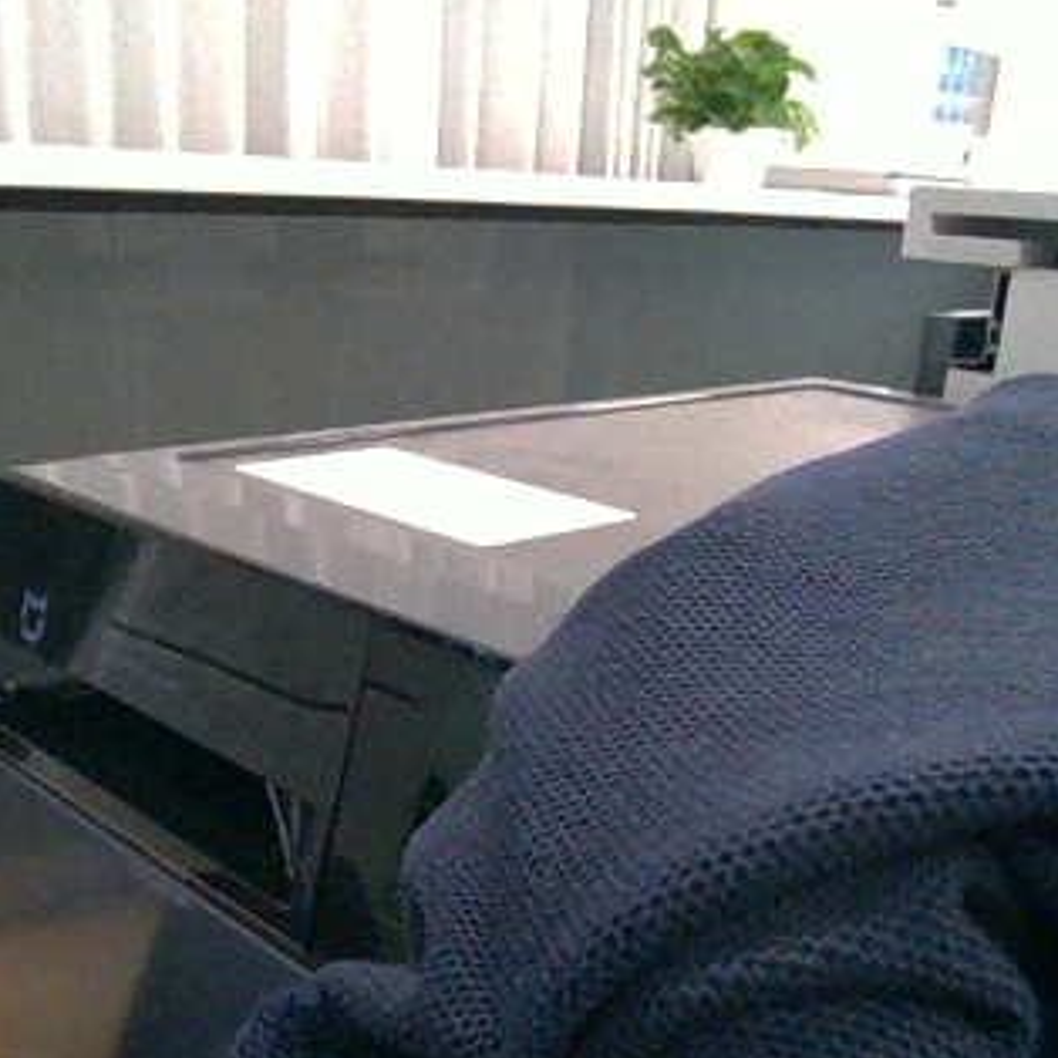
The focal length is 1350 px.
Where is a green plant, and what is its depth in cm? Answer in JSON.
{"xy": [722, 85], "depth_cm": 231.4}
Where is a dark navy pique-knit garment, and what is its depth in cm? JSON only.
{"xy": [1022, 800], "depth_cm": 6.8}
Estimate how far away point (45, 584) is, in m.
0.446
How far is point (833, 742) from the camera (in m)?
0.074
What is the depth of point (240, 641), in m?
0.374
